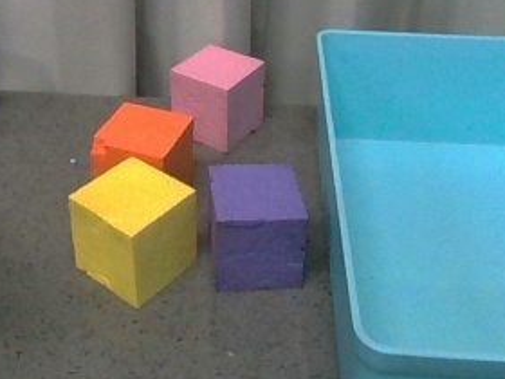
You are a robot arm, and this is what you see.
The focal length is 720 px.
Can you tell whether the yellow cube at pixel (136, 215) is broader than 8 inches? (Y/N)

N

gripper aperture needed for the pink cube at pixel (219, 83)?

3.2 inches

Given the teal bin and the orange cube at pixel (152, 134), return the one farther from the camera.

the teal bin

